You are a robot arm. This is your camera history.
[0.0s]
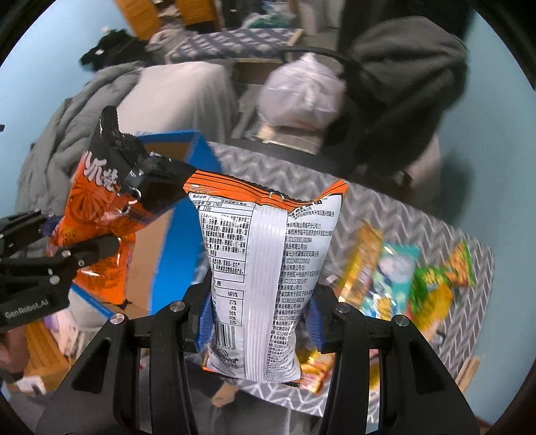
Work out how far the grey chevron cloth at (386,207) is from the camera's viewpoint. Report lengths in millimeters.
300
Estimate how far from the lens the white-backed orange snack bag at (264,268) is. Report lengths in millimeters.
78
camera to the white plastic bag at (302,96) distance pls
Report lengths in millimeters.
505
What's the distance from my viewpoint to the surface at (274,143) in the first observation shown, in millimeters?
580
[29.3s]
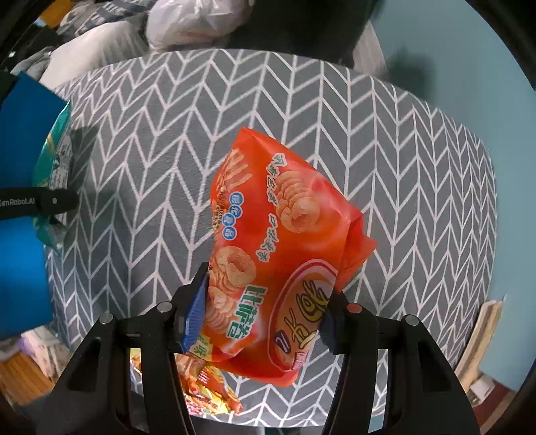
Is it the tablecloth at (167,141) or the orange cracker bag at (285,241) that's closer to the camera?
orange cracker bag
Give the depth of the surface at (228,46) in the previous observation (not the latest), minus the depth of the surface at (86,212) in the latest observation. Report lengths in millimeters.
998
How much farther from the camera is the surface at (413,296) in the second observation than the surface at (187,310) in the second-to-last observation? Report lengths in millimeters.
60
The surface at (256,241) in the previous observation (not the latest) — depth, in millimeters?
78
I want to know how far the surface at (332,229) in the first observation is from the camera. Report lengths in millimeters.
85
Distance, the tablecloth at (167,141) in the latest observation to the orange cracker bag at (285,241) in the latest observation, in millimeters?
123
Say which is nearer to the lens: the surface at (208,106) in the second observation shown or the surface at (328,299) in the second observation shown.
surface at (328,299) in the second observation shown
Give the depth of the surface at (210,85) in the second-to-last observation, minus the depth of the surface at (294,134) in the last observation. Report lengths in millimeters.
802
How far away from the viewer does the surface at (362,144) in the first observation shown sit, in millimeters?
366
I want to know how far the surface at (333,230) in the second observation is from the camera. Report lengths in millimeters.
83
